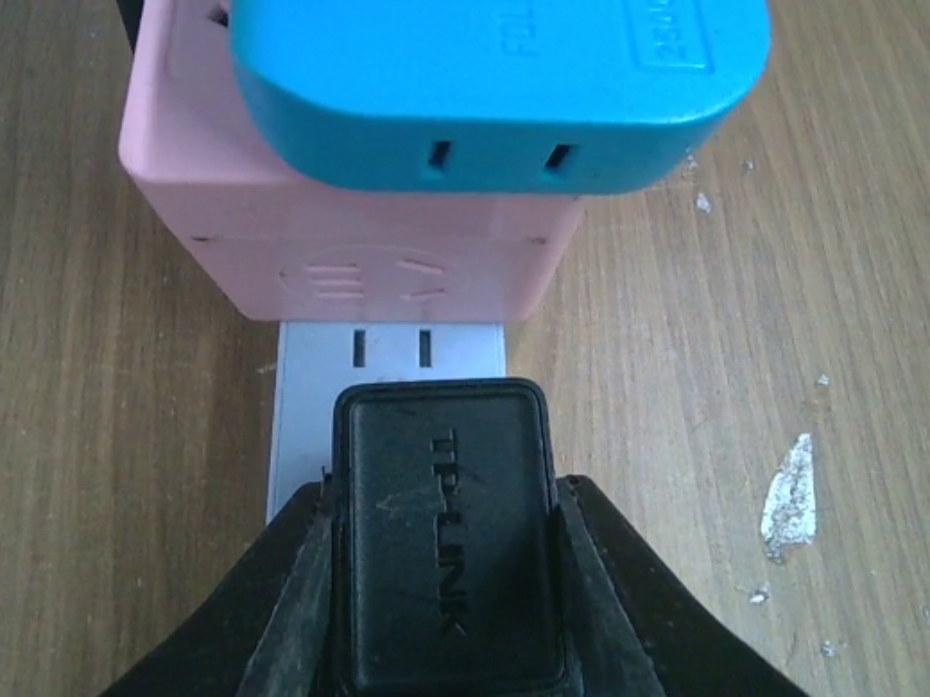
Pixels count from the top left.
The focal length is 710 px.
gap fingertips the pink block - 4.5 cm
TCP lateral offset to the white power strip at (325, 357) - 2.4 cm to the left
offset from gripper axis to the blue plug - 0.2 cm to the right; 6.5 cm up
TCP to the white power strip at (325, 357) along tool axis - 4.2 cm
